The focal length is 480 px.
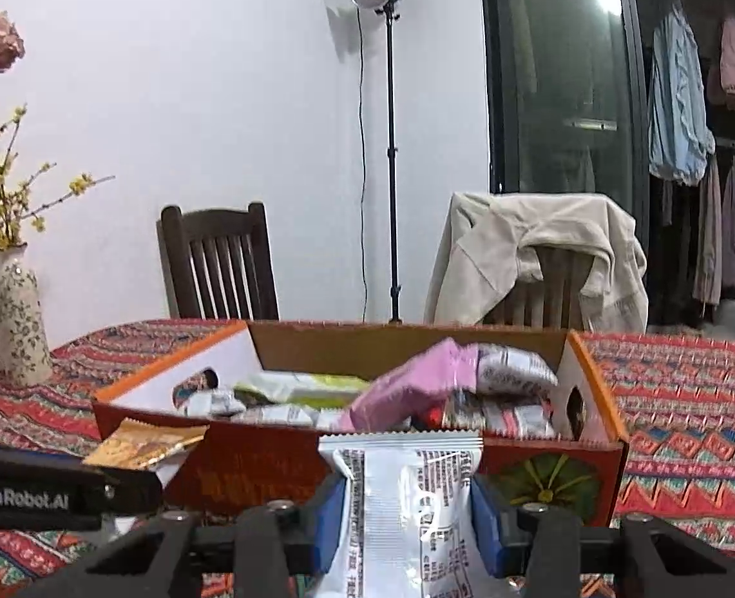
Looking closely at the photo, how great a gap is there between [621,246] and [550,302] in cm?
24.3

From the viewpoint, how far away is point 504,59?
6.136ft

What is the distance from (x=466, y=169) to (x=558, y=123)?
507mm

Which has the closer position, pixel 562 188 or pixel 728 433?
pixel 728 433

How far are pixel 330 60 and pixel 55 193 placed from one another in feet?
4.384

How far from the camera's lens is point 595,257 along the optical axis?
1.105 meters

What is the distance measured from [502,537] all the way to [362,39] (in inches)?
82.28

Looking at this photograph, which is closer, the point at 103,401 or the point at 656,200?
the point at 103,401

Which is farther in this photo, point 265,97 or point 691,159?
point 691,159

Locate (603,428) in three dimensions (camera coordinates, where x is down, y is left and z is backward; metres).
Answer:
(0.069, -0.130, -0.234)

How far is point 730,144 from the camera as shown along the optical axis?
235.3 centimetres

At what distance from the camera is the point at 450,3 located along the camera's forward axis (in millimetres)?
1801

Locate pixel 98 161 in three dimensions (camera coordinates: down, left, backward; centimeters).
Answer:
(-28.7, 52.9, -81.1)

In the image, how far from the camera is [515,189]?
6.463ft

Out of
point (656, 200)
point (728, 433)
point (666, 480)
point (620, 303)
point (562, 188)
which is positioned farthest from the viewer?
point (656, 200)

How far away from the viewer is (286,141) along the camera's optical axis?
1.483 meters

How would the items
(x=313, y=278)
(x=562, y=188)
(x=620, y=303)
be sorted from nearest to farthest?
(x=620, y=303), (x=313, y=278), (x=562, y=188)

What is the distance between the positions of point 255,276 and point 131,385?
100.3 centimetres

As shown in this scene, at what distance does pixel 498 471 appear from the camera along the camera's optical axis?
0.690ft

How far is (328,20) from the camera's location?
1718 mm

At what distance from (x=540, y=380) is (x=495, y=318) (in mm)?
1011

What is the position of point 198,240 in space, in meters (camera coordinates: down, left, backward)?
(-0.145, 0.394, -1.068)

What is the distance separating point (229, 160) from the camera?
3.997 feet
